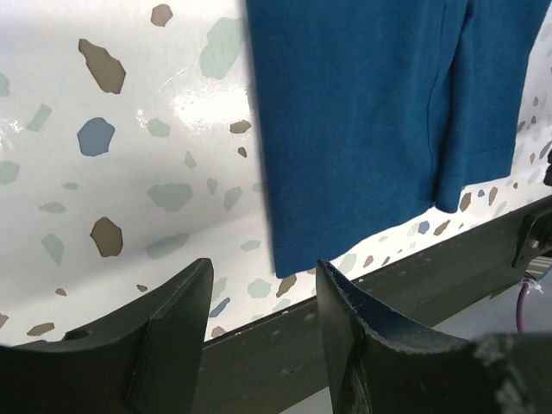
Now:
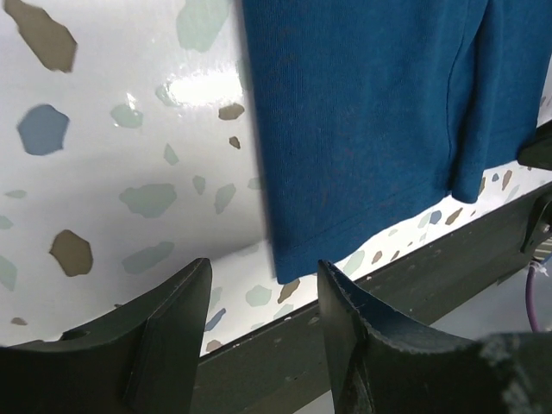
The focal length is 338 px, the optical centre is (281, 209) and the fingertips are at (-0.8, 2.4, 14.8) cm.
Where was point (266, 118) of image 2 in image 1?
[268, 132]
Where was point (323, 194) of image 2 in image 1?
[317, 199]
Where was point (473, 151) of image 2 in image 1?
[451, 166]
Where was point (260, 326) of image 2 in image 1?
[260, 317]
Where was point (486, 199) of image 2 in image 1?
[474, 213]
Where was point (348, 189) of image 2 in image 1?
[339, 195]
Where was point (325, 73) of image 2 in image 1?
[318, 97]
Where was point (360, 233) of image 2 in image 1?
[351, 236]
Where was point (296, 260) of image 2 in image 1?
[293, 257]
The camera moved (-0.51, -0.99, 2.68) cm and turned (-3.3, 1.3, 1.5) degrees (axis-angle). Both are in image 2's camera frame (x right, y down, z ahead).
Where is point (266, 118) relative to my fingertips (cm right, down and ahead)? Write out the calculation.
In image 1: (268, 132)
Lens distortion: small
Without the rotation = (268, 132) rotated by (3.3, -1.3, -1.5) degrees = (258, 112)
Shift in x = 258 - 266 = -8 px, too small to triangulate
Depth ≈ 13.3 cm
Right of the camera = (x - centre x) · depth / focal length = (266 - 281) · 13.3 / 338 = -0.6 cm
Down from the camera = (y - centre y) · depth / focal length = (118 - 209) · 13.3 / 338 = -3.6 cm
From the fingertips = (right, down, depth) - fingertips = (-0.6, -3.6, 13.3) - (-0.8, 2.4, 14.8) = (0.2, -6.0, -1.5) cm
Between the fingers? no
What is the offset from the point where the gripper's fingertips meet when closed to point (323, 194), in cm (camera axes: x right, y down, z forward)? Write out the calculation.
In image 1: (317, 199)
Lens distortion: small
Without the rotation = (317, 199) rotated by (3.3, -1.3, -1.5) degrees = (309, 179)
Shift in y = 179 - 194 = -15 px
Pixels from centre = 179 - 209 = -30 px
Depth = (focal length · move down - pixels from centre · move ahead) / shift = (338 · (-0.99) - (-30) · 2.68) / (-15) = (-334.62 - (-80.4)) / (-15) = -254.22 / (-15) = 16.9 cm
Right of the camera = (x - centre x) · depth / focal length = (323 - 281) · 16.9 / 338 = 2.1 cm
Down from the camera = (y - centre y) · depth / focal length = (194 - 209) · 16.9 / 338 = -0.7 cm
From the fingertips = (right, down, depth) - fingertips = (2.1, -0.7, 16.9) - (-0.8, 2.4, 14.8) = (2.9, -3.1, 2.1) cm
Between the fingers? no
